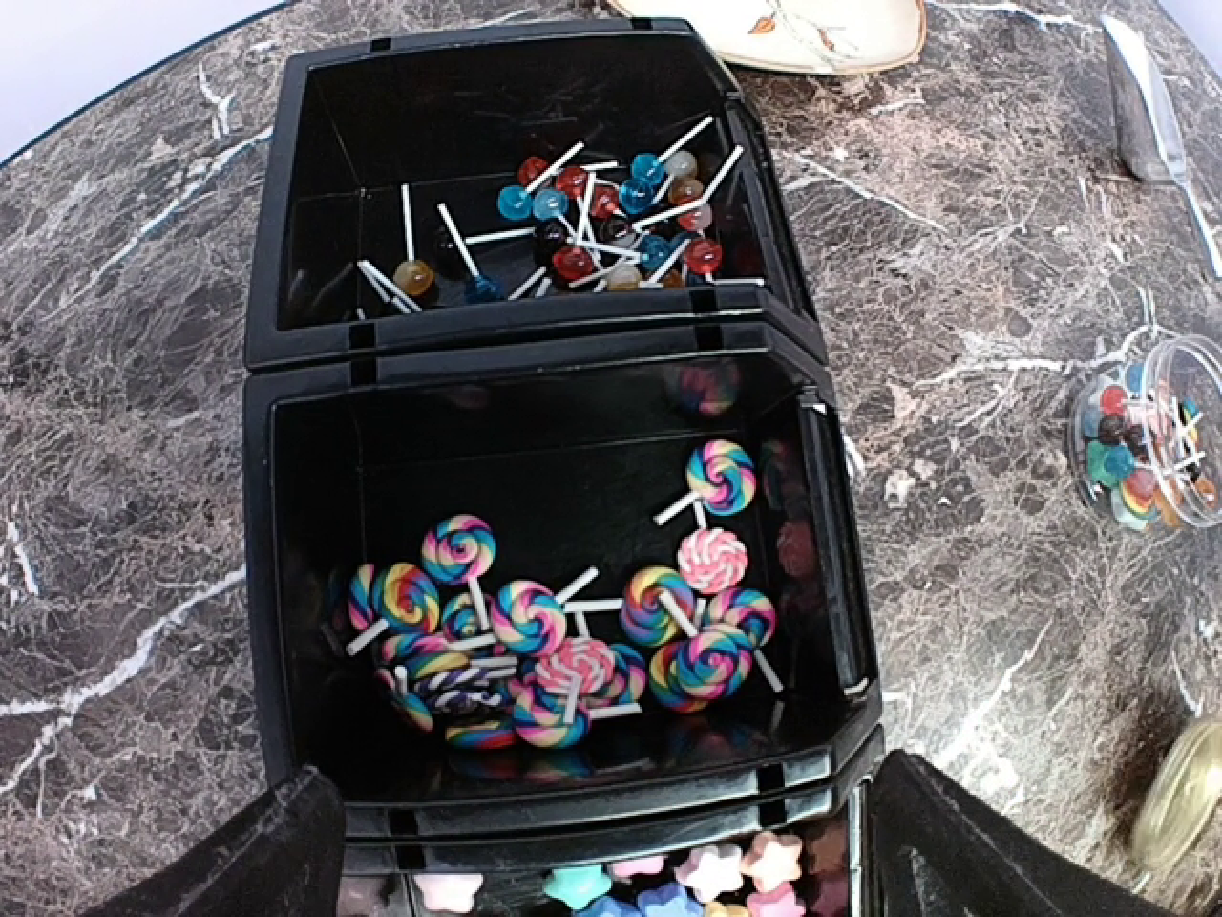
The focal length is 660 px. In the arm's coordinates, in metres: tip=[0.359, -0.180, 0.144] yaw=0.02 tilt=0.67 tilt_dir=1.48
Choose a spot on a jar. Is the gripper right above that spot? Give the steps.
Jar: at (1142, 425)
Going straight down, the gripper lands at: (581, 715)
Offset right in the image ~ 0.250 m
Offset up in the image ~ 0.095 m
Image right, in the arm's axes = (cos(yaw), sin(yaw)) = (cos(0.02), sin(0.02)) = (1.000, 0.020)
Image up, in the arm's axes = (-sin(yaw), cos(yaw)) = (-0.020, 1.000)
Move = offset right * image right + offset up * image up = 0.250 * (1.000, 0.020) + 0.095 * (-0.020, 1.000) = (0.248, 0.100) m
New position = tip + move = (0.359, -0.180) + (0.248, 0.100) = (0.607, -0.080) m
Distance to move = sqrt(0.248**2 + 0.100**2) = 0.267 m
Lined up (within 0.02 m)? 0.267 >= 0.02, so no
